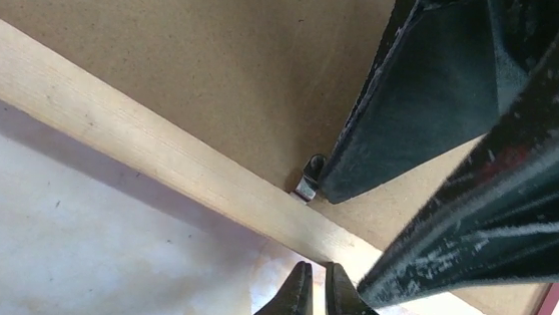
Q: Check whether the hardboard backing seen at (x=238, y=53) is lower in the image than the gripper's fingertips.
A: no
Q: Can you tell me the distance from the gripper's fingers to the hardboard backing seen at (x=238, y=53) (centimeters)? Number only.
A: 7.5
